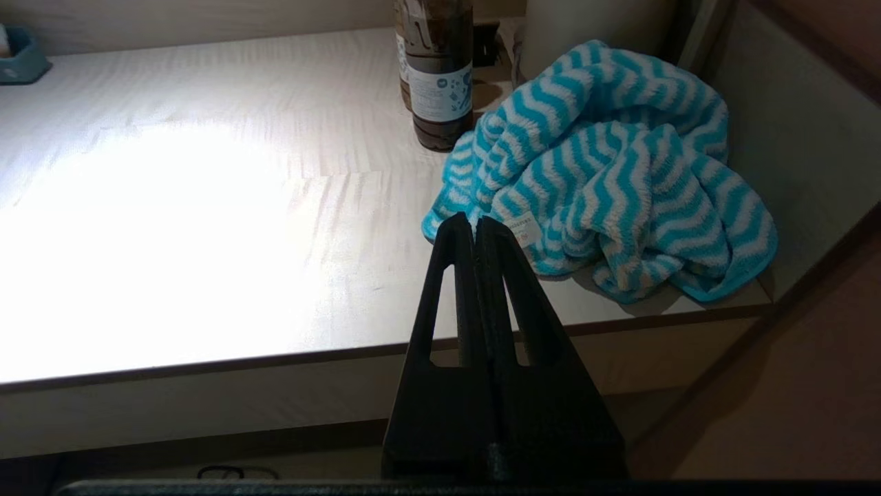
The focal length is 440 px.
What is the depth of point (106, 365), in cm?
34.2
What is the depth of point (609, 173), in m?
0.31
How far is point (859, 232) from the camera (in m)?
0.28
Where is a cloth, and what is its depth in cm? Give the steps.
Pixel: (588, 164)
Edges: (476, 127), (774, 224)
Apparent size = sqrt((774 - 476)^2 + (224 - 127)^2) = 313 px
Actual size: about 24.0 cm
Distance = focal length * actual size / apparent size = 440 * 24.0 / 313 = 33.7 cm
